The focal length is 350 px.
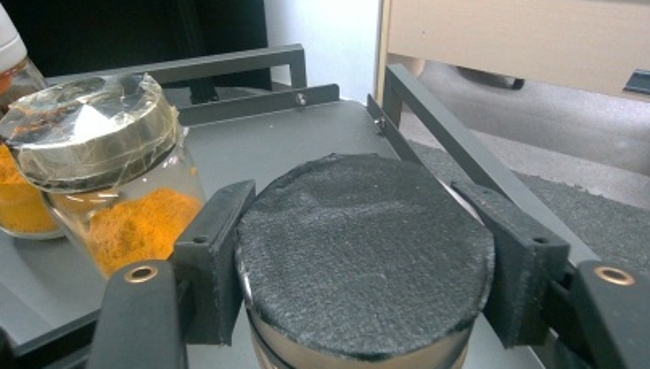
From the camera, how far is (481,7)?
1.23 metres

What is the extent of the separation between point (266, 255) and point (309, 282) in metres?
0.01

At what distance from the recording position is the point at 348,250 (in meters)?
0.07

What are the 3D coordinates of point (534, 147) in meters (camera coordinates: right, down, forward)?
(0.915, -0.162, 1.529)

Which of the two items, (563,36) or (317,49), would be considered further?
(317,49)

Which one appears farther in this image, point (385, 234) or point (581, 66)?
point (581, 66)

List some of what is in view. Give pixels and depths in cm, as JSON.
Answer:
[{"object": "black lid", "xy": [366, 237], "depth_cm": 7.5}, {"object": "latter", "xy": [102, 174], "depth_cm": 11.7}]

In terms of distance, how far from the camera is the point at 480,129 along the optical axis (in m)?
1.62

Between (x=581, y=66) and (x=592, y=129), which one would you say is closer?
(x=581, y=66)

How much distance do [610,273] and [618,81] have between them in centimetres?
142.9

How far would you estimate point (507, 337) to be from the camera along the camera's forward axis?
0.08m

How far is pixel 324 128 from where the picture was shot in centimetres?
29.5

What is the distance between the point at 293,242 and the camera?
0.07m

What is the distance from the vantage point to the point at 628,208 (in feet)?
4.21

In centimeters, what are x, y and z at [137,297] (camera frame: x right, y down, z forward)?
(-3.2, 1.9, 5.9)

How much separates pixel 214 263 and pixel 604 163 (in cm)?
179.0

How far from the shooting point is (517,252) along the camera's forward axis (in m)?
0.07
